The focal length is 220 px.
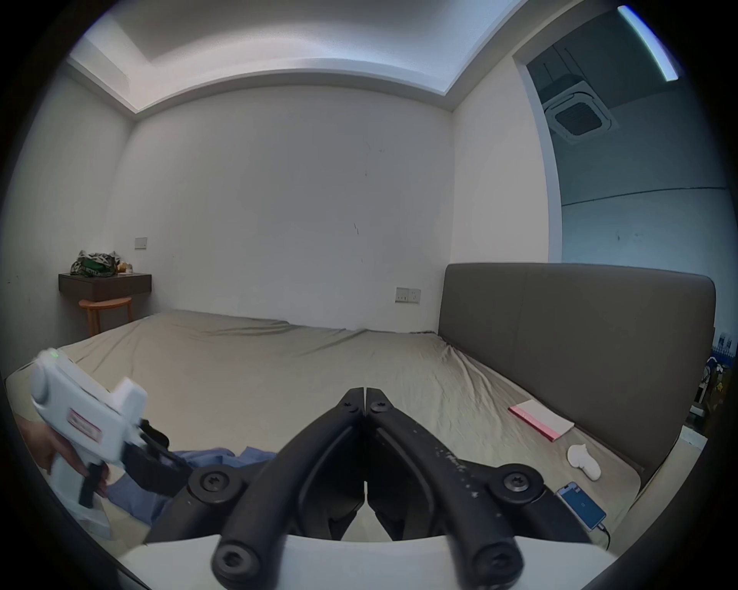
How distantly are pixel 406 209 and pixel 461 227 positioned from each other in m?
0.393

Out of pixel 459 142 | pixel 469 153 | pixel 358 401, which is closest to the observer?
pixel 358 401

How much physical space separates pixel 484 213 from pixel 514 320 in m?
0.671

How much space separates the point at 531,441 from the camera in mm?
393

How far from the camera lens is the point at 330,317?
4.607ft

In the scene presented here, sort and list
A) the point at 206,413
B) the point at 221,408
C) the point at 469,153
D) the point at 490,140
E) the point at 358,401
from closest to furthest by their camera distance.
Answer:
the point at 358,401 < the point at 206,413 < the point at 221,408 < the point at 490,140 < the point at 469,153

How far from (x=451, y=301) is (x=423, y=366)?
1.862 feet

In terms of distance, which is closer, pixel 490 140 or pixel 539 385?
pixel 539 385

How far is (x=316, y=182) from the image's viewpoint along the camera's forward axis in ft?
4.198

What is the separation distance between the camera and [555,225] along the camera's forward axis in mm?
639

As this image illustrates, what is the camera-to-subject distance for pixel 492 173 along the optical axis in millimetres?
1001

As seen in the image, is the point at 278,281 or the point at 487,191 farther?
the point at 278,281

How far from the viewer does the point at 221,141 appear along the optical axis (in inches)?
43.44

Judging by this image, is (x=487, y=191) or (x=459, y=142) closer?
(x=487, y=191)

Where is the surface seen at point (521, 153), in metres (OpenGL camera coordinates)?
(0.751, 0.704, -0.748)

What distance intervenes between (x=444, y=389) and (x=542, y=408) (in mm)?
376

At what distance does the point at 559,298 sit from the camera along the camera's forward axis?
0.551 metres

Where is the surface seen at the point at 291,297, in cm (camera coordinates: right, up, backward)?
(-50.5, -1.2, -134.9)

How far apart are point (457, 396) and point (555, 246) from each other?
0.699 m

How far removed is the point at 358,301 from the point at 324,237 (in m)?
0.469

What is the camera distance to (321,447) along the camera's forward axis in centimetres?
6.0

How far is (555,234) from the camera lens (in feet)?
2.112

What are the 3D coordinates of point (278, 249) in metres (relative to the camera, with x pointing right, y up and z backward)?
(-0.579, 0.295, -1.298)
